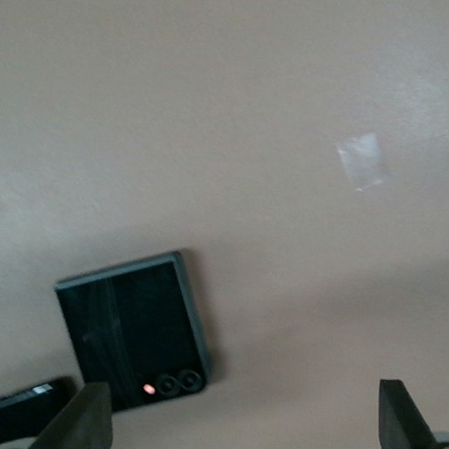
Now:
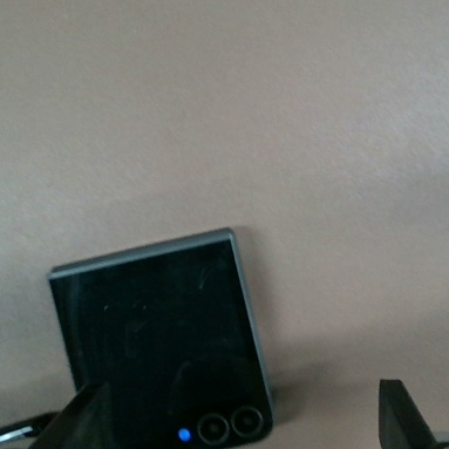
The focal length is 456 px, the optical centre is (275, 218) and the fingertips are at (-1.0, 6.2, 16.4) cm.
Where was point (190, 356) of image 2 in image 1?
[149, 338]
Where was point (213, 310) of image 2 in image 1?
[164, 307]
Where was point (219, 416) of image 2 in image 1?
[170, 377]
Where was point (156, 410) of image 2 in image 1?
[129, 374]
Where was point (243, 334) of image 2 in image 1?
[184, 323]
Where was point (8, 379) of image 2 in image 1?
[33, 353]
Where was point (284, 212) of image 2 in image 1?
[214, 238]
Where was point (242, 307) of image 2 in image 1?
[182, 306]
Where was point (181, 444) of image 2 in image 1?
[147, 395]
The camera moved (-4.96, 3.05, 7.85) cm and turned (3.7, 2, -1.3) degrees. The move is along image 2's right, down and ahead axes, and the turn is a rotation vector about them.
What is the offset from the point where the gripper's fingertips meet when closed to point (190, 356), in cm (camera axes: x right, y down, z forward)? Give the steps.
In image 1: (149, 338)
Lens distortion: small
Without the rotation = (149, 338) rotated by (-3.7, -2, 1.3) degrees = (126, 368)
Disparity in x = 126 - 190 = -64 px
Pixels from centre = 126 - 275 = -149 px
Depth = (focal length * move right - pixels from centre * move ahead) / disparity = (456 * (-4.96) - (-149) * 7.85) / (-64) = (-2261.76 - (-1169.65)) / (-64) = -1092.11 / (-64) = 17.1 cm
Right of the camera = (x - centre x) * depth / focal length = (190 - 275) * 17.1 / 456 = -3.2 cm
Down from the camera = (y - centre y) * depth / focal length = (356 - 218) * 17.1 / 456 = 5.2 cm
From the fingertips = (right, down, depth) - fingertips = (-3.2, 5.2, 17.1) - (-1.0, 6.2, 16.4) = (-2.2, -1.0, 0.7) cm
Would the fingertips close on that exact spot? maybe
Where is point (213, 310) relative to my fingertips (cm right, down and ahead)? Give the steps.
In image 1: (164, 307)
Lens distortion: small
Without the rotation = (164, 307) rotated by (-3.7, -2, 1.3) degrees = (143, 336)
Disparity in x = 143 - 213 = -70 px
Pixels from centre = 143 - 275 = -132 px
Depth = (focal length * move right - pixels from centre * move ahead) / disparity = (456 * (-4.96) - (-132) * 7.85) / (-70) = (-2261.76 - (-1036.2)) / (-70) = -1225.56 / (-70) = 17.5 cm
Right of the camera = (x - centre x) * depth / focal length = (213 - 275) * 17.5 / 456 = -2.4 cm
Down from the camera = (y - centre y) * depth / focal length = (310 - 218) * 17.5 / 456 = 3.5 cm
From the fingertips = (right, down, depth) - fingertips = (-2.4, 3.5, 17.5) - (-1.0, 6.2, 16.4) = (-1.4, -2.7, 1.1) cm
Would the fingertips close on that exact spot? no
